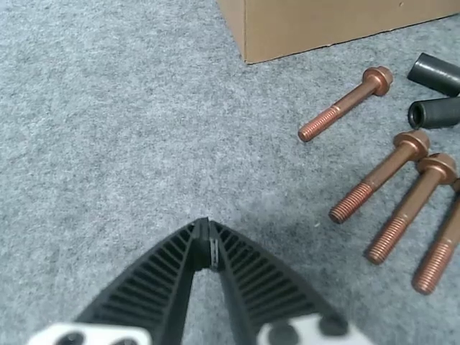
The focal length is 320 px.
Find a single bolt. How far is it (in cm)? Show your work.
Location: (345, 104)
Opposite edges: (308, 141), (388, 70)
Size in pixels = √((388 - 308)² + (141 - 70)²) = 107 px
Physical size ≈ 7.0 cm
Depth = focal length · physical size / size in pixels = 320 · 7.0 / 107 = 20.9 cm
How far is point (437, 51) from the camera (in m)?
0.24
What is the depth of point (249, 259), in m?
0.10
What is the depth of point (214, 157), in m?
0.21
